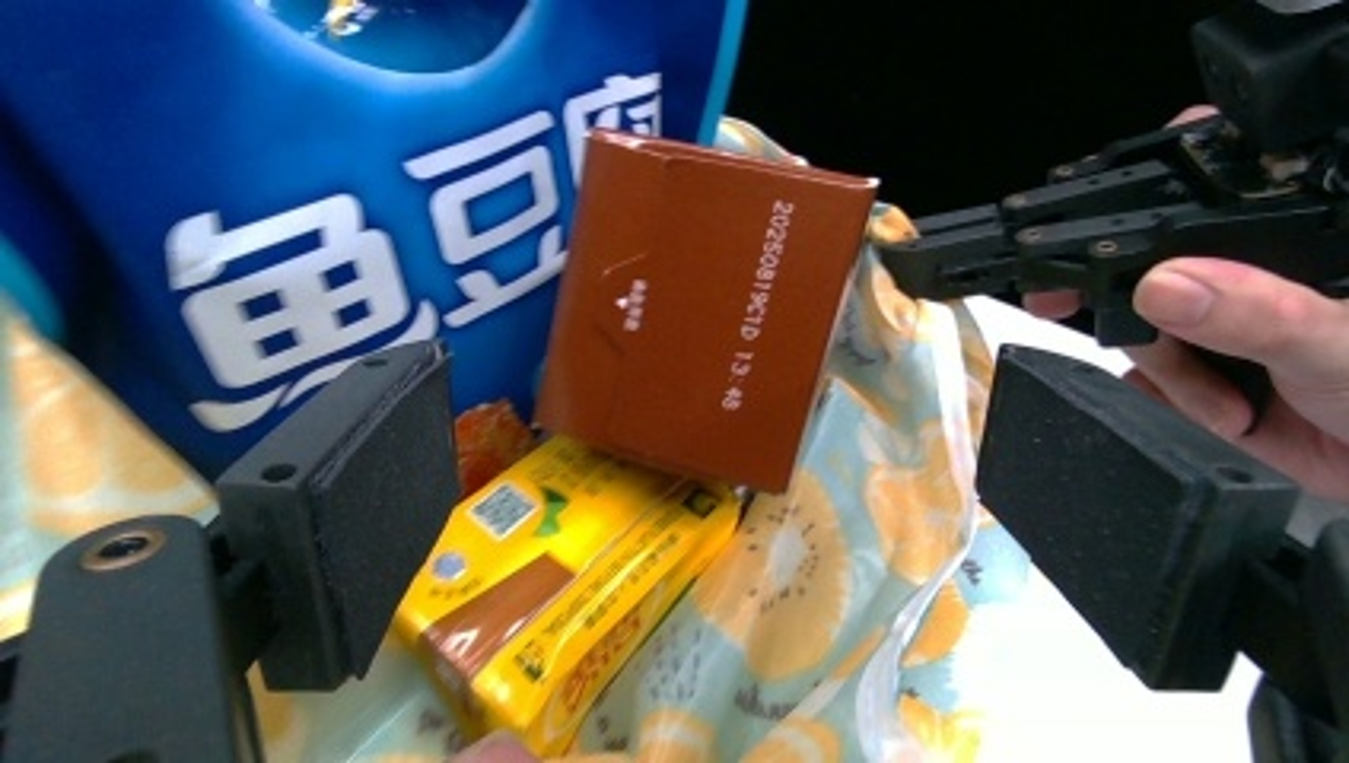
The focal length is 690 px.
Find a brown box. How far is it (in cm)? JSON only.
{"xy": [717, 230], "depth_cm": 12.1}
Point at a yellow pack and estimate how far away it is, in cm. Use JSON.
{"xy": [583, 538], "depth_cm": 12.9}
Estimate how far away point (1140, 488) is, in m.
0.072
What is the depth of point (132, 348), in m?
0.103
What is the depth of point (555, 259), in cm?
15.6
